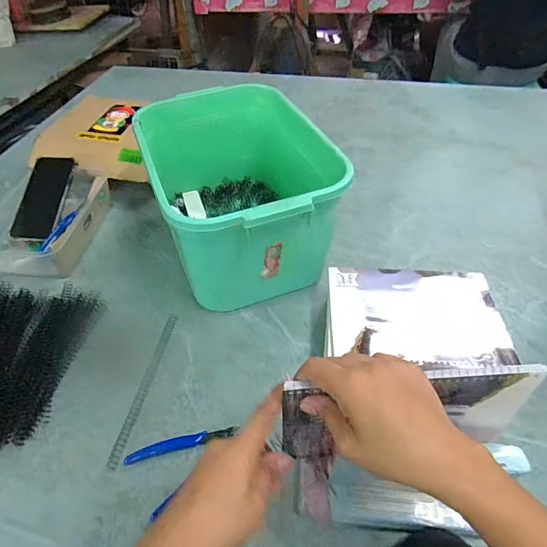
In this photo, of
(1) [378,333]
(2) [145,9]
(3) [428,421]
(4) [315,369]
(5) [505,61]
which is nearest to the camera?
(3) [428,421]

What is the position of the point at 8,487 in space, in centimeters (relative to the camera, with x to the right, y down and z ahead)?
(-28.6, 23.1, 42.1)

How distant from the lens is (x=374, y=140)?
36.78 inches

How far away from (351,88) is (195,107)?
0.628 meters

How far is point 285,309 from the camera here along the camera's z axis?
59.3 cm

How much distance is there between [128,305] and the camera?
0.590 meters

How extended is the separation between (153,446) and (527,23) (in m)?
1.918

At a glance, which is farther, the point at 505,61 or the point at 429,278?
the point at 505,61

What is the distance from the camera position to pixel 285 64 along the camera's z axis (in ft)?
6.944

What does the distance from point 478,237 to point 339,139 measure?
0.402 m

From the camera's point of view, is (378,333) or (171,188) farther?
(171,188)

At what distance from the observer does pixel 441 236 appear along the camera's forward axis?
0.708m

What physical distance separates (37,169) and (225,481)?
0.696m

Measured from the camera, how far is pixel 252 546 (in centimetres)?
39.8

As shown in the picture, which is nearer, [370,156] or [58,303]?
[58,303]

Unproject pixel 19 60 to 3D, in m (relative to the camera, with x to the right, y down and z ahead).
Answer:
(-1.365, -1.146, 2.053)

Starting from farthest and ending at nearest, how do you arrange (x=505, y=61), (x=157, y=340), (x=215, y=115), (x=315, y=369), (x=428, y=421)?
(x=505, y=61) > (x=215, y=115) > (x=157, y=340) > (x=315, y=369) > (x=428, y=421)

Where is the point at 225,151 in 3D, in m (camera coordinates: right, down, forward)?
(-0.091, -0.227, 0.744)

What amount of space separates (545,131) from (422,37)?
6.009 feet

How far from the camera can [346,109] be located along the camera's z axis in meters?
1.041

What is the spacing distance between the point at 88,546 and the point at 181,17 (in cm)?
247.6

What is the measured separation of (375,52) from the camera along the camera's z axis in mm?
2259

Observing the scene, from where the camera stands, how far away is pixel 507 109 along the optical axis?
1.063 metres
